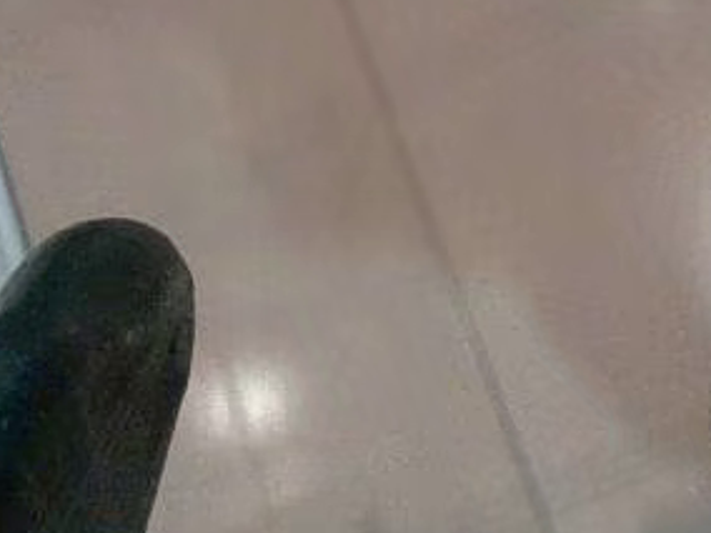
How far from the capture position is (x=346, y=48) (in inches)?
28.75

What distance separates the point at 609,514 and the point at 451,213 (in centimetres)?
22.1

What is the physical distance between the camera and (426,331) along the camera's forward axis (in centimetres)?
69.0

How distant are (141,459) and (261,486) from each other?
65.0 centimetres

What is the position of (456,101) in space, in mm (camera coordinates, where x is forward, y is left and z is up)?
(697, -70, 115)

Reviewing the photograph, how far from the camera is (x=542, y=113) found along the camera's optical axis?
26.57 inches

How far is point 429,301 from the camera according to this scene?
0.691 meters

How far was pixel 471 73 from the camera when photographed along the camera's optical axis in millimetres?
694

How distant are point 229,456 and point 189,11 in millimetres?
332

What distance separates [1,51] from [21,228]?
0.147m

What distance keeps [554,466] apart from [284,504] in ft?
0.624

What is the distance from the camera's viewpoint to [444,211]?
69.3cm

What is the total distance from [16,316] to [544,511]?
612 mm

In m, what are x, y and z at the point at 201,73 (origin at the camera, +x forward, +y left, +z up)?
(0.771, 0.114, 0.145)

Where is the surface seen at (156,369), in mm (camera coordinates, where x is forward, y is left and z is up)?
(93, 17, -9)

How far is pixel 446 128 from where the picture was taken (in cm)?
69.8

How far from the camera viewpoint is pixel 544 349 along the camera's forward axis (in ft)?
2.171

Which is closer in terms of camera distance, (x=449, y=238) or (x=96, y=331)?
(x=96, y=331)

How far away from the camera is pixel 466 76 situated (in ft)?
2.283
